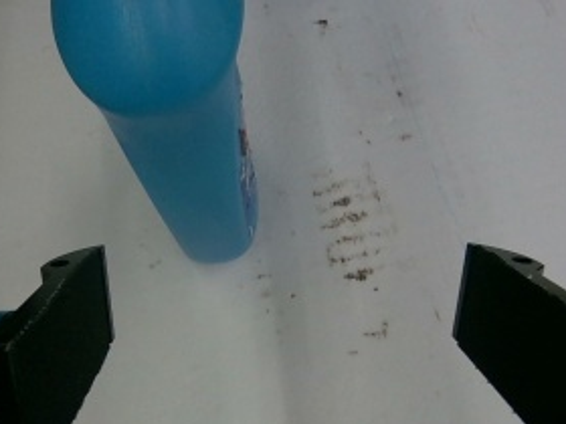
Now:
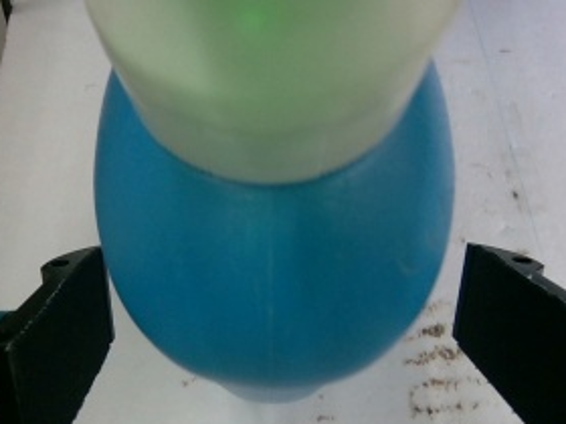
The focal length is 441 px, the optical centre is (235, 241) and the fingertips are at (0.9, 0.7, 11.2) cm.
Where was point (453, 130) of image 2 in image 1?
[348, 49]
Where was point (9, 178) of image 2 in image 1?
out of view
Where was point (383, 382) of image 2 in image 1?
[305, 245]
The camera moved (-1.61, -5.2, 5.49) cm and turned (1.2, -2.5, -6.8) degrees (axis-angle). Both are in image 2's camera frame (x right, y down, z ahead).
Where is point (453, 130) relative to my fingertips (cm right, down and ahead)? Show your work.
Same point in image 1: (348, 49)
Lens distortion: small
With the camera's turn undone = (348, 49) rotated by (-1.2, 2.5, 6.8) degrees = (389, 73)
Parallax in x = 389 − 453 = -64 px
Pixels from centre = 389 − 235 = 154 px
Depth = (focal length × move right − pixels from centre × move ahead) ÷ parallax = (441 × (-1.61) − 154 × 5.49) ÷ (-64) = (-710.01 − 845.46) ÷ (-64) = -1555.47 ÷ (-64) = 24.3 cm
Right of the camera = (x − centre x) × depth ÷ focal length = (453 − 235) × 24.3 ÷ 441 = 12.0 cm
Down from the camera = (y − centre y) × depth ÷ focal length = (130 − 241) × 24.3 ÷ 441 = -6.1 cm
Offset = (right, down, depth) − fingertips = (12.0, -6.1, 24.3) − (0.9, 0.7, 11.2) = (11.1, -6.8, 13.1) cm
Would the fingertips close on that exact spot? no
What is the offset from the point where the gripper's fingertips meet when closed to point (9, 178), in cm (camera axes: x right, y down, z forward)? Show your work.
Same point in image 1: out of view, so can't triangulate
Estimated depth ≈ 25.3 cm
Right of the camera = (x − centre x) × depth ÷ focal length = (9 − 235) × 25.3 ÷ 441 = -13.0 cm
Down from the camera = (y − centre y) × depth ÷ focal length = (178 − 241) × 25.3 ÷ 441 = -3.6 cm
Offset = (right, down, depth) − fingertips = (-13.0, -3.6, 25.3) − (0.9, 0.7, 11.2) = (-13.9, -4.3, 14.1) cm
Would the fingertips close on that exact spot? no
